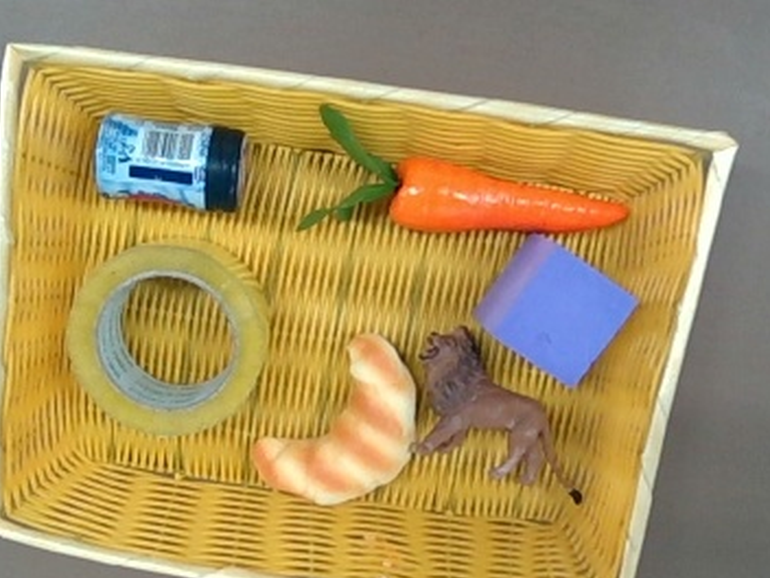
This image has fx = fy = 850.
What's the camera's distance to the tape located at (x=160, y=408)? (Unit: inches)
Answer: approximately 19.5 in
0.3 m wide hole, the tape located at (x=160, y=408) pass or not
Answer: yes
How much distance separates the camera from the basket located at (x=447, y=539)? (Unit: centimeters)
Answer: approximately 54.2 cm
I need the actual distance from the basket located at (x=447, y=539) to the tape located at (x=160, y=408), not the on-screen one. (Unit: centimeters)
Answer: approximately 19.8 cm
